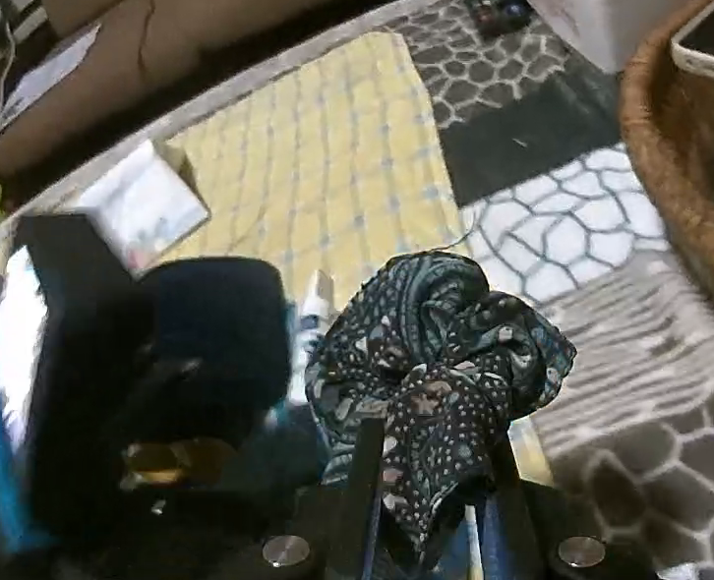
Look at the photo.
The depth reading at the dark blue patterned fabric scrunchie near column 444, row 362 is 5.0 in.
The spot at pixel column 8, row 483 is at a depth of 5.8 in.
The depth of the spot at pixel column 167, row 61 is 43.2 in.
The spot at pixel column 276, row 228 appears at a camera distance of 18.3 in.
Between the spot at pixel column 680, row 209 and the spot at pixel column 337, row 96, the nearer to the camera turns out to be the spot at pixel column 680, row 209.
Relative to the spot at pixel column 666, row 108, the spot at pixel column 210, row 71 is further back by 32.8 in.
